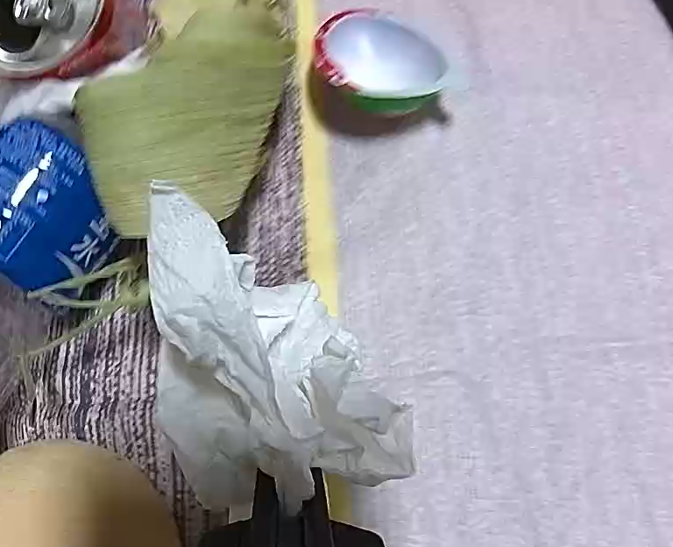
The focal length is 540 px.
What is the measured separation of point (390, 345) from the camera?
0.179 meters

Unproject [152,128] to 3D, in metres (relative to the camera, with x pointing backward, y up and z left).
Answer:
(-0.119, 0.035, 0.042)

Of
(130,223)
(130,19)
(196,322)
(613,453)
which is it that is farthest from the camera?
(130,19)

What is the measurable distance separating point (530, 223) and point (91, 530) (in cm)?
18.6

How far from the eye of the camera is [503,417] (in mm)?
167

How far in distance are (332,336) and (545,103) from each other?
0.567 ft

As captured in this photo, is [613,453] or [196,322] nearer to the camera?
[196,322]

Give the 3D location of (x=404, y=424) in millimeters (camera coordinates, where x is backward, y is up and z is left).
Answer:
(-114, -33, -15)

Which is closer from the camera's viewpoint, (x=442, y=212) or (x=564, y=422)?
(x=564, y=422)

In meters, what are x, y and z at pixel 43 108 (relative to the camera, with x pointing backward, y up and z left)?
(-0.161, 0.061, 0.099)

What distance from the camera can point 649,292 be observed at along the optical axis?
0.184 metres

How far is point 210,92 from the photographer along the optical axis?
0.130 meters

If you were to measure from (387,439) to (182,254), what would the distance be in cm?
5.8

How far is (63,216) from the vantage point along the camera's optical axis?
0.504 ft

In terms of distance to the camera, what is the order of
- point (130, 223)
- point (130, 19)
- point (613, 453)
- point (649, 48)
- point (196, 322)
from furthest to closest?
point (649, 48), point (130, 19), point (613, 453), point (130, 223), point (196, 322)

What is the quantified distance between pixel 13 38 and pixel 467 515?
0.732ft

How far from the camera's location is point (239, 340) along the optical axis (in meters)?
0.095

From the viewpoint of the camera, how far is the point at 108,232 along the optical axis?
0.171m

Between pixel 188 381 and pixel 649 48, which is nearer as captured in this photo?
pixel 188 381

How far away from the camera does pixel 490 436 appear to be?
165 mm

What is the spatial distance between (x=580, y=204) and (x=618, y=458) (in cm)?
9.8

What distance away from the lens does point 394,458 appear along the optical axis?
11.5 centimetres

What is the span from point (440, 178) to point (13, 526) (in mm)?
192
